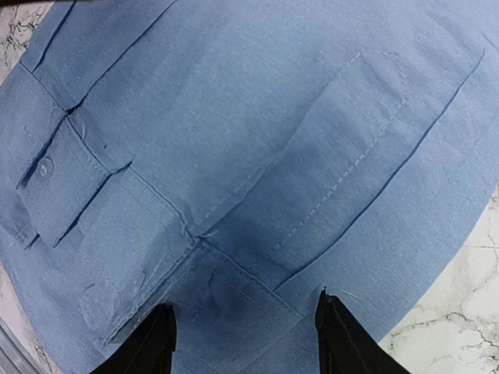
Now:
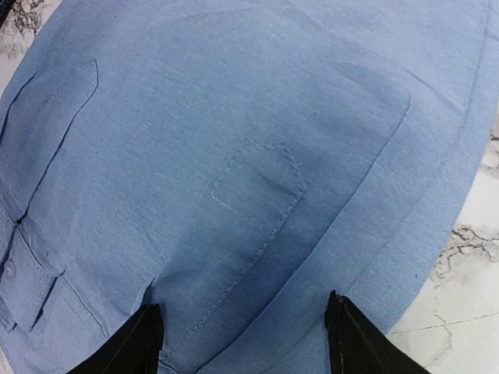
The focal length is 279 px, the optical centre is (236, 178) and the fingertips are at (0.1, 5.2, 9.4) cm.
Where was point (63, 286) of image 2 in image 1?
[128, 177]
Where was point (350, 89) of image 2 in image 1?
[441, 31]
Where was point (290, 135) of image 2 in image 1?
[400, 50]
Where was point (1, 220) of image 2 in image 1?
[44, 112]
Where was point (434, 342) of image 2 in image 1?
[485, 264]
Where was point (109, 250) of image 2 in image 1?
[205, 130]
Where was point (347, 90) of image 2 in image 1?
[439, 31]
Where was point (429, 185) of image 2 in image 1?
[493, 120]
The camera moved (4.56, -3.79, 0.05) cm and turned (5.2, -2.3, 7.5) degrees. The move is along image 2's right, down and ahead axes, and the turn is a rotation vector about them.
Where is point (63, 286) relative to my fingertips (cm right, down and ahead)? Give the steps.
In image 1: (128, 177)
Lens distortion: too large to triangulate
Estimated depth ≈ 11.8 cm
Right of the camera ≈ -9.0 cm
Down from the camera ≈ 5.6 cm
From the fingertips = (right, down, depth) − fingertips = (-9.0, 5.6, 11.8) − (0.1, 5.2, 9.4) = (-9.1, 0.4, 2.4) cm
Between the fingers? no
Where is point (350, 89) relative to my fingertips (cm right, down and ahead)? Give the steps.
In image 1: (441, 31)
Lens distortion: too large to triangulate
Estimated depth ≈ 9.6 cm
Right of the camera ≈ 4.3 cm
Down from the camera ≈ -3.4 cm
From the fingertips = (right, down, depth) − fingertips = (4.3, -3.4, 9.6) − (0.1, 5.2, 9.4) = (4.2, -8.6, 0.2) cm
Between the fingers? no
